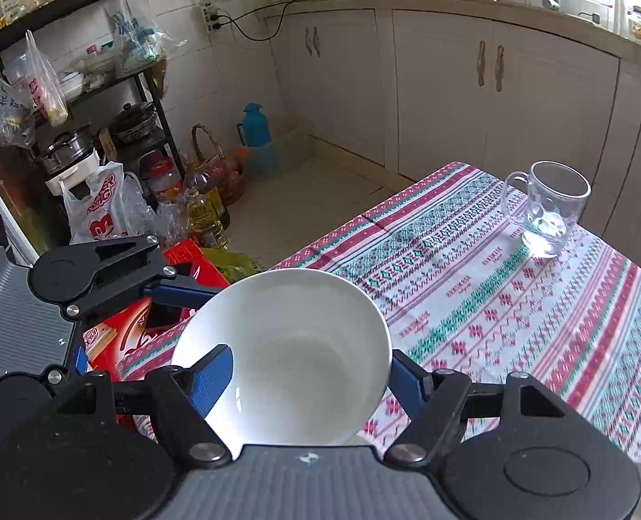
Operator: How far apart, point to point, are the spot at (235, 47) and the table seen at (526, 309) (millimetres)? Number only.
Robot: 1687
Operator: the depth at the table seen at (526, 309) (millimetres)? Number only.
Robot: 312
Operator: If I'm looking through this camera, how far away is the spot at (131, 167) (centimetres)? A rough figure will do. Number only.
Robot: 130
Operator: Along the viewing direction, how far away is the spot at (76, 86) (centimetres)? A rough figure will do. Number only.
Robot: 86
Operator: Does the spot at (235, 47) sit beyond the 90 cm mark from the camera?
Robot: yes
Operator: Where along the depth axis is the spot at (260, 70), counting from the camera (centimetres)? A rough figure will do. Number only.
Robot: 156
